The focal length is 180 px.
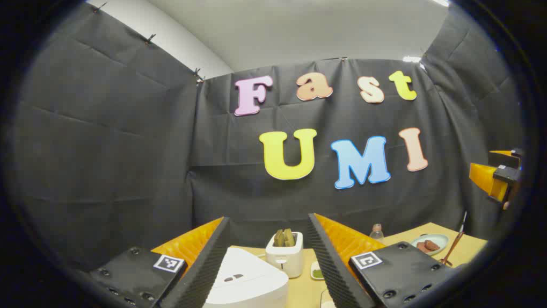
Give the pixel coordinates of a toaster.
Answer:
(285,254)

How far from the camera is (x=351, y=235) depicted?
0.322 ft

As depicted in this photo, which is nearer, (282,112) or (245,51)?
(282,112)

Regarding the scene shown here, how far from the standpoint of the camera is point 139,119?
2.472 feet

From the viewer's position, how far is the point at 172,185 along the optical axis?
0.958 metres

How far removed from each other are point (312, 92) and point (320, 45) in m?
2.020

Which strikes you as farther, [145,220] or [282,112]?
[282,112]

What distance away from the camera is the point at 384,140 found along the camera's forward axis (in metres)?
0.846

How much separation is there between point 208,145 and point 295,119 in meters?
0.629

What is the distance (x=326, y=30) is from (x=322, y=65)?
164.0 centimetres

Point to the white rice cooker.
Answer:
(242, 285)

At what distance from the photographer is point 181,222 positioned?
3.094ft

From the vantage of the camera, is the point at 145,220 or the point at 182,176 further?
the point at 182,176

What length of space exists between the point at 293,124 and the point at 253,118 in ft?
0.914

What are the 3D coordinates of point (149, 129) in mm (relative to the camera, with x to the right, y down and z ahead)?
(-748, -152, 830)

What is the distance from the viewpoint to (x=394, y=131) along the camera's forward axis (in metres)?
0.833

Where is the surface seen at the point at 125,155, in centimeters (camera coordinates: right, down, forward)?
(-77.8, 2.8, 65.5)

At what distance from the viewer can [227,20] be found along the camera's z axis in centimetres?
177.8

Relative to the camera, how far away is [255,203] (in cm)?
99.0
